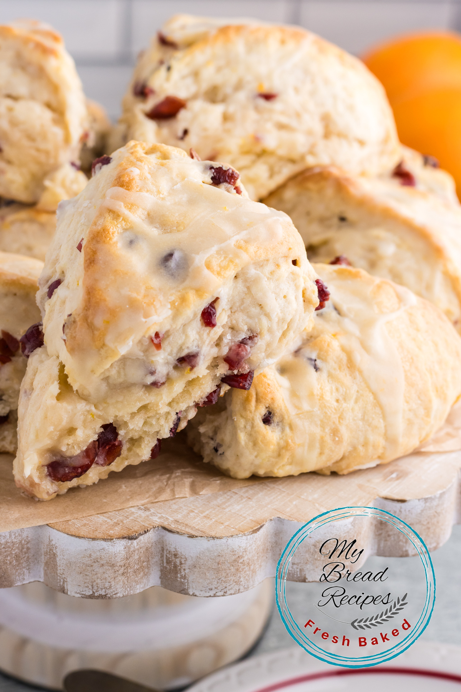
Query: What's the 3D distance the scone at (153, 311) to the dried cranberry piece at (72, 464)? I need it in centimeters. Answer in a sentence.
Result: A straight line from the scone at (153, 311) to the dried cranberry piece at (72, 464) would be 5.2 cm long.
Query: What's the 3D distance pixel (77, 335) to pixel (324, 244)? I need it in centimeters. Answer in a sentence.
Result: A straight line from pixel (77, 335) to pixel (324, 244) would be 13.6 cm long.
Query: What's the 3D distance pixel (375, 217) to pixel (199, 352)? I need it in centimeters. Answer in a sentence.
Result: A straight line from pixel (375, 217) to pixel (199, 352) would be 12.2 cm long.
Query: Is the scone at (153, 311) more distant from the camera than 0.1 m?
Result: yes
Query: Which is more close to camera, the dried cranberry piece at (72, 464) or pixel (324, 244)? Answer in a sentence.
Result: Of pixel (324, 244) and the dried cranberry piece at (72, 464), the one nearer the lens is the dried cranberry piece at (72, 464).
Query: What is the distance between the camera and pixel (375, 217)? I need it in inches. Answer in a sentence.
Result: The z-distance from the camera to pixel (375, 217) is 14.1 in.
